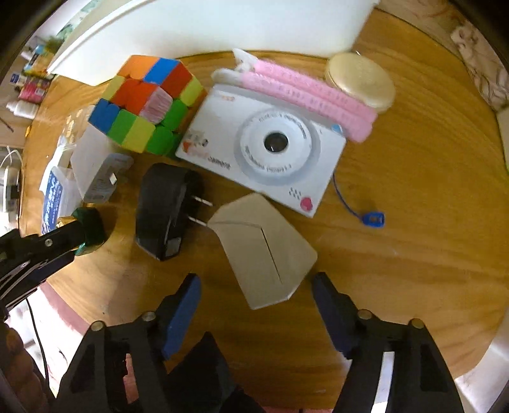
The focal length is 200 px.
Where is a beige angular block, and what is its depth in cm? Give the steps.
Location: (264, 248)
Opposite edges: (239, 198), (291, 295)
Apparent size = sqrt((291 - 239)**2 + (295 - 198)**2) = 110 px
Actual size ~ 5.9 cm
Depth = focal length * actual size / apparent size = 200 * 5.9 / 110 = 10.7 cm
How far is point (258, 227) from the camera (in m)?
0.099
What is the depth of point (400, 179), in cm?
10.7
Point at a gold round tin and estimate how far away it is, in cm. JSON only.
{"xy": [361, 80], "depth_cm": 9.0}
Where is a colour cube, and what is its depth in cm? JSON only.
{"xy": [147, 104], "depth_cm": 7.2}
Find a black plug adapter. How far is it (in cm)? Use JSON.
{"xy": [165, 209], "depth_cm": 10.4}
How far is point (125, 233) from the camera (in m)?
0.138
